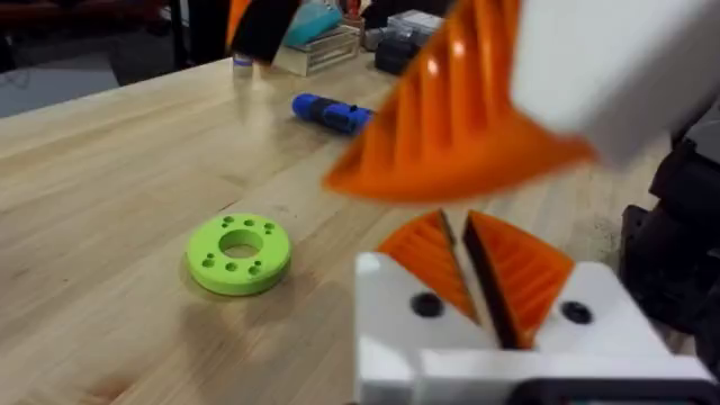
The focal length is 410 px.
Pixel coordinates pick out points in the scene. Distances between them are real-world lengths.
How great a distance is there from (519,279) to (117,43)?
3.362 m

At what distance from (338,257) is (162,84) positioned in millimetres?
445

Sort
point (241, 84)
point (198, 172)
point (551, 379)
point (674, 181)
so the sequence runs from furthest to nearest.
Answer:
point (241, 84) > point (198, 172) > point (674, 181) > point (551, 379)

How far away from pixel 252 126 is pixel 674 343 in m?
0.536

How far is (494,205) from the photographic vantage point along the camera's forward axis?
1.661 ft

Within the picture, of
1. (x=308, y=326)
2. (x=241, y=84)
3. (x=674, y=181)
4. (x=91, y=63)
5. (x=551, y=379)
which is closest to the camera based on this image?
(x=551, y=379)

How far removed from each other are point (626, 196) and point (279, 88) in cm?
55.8

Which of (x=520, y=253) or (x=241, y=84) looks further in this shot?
(x=241, y=84)

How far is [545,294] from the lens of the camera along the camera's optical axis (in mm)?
116

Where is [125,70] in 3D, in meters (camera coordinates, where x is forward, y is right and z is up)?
(2.473, -1.398, 0.823)

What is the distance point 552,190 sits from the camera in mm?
559

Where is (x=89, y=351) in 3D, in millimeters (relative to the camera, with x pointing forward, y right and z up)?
(287, -187, -102)

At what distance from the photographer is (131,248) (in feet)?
1.207

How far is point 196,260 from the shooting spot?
0.340 m

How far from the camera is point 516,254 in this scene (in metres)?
0.132

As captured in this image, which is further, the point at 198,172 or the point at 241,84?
the point at 241,84

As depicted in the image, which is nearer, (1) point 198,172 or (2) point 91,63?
(1) point 198,172

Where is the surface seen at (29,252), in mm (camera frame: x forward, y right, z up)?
(347, -277, -39)

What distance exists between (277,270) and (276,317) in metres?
0.039

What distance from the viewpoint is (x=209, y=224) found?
1.238 ft

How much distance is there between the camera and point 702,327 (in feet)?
1.215

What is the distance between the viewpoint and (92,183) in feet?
1.409

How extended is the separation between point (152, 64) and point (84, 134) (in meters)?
2.446
